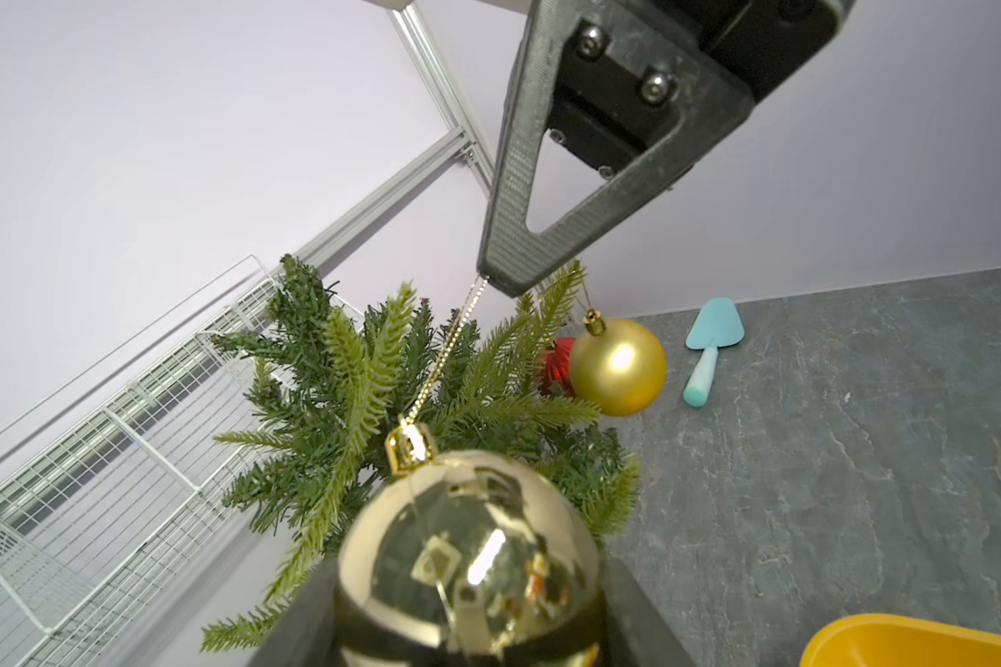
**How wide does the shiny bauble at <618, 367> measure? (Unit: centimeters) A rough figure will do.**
About 6 cm.

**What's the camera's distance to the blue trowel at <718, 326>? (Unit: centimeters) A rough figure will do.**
About 62 cm from the camera.

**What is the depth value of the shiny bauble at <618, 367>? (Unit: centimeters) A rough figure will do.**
It's 26 cm away.

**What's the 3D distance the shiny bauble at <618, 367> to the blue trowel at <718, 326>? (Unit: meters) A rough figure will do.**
It comes to 0.45 m.

